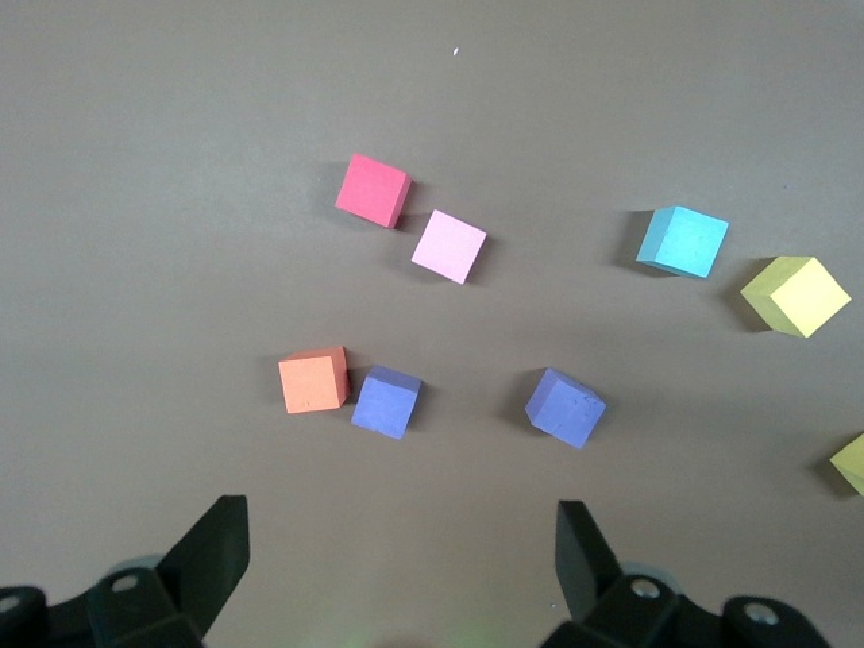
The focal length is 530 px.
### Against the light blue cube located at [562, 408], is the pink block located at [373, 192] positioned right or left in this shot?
left

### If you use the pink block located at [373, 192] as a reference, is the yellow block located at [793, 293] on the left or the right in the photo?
right

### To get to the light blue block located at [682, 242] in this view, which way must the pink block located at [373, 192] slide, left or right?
right

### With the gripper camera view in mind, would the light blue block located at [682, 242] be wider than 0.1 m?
No.

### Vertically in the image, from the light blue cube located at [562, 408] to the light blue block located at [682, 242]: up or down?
up

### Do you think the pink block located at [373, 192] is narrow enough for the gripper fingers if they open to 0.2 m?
Yes.

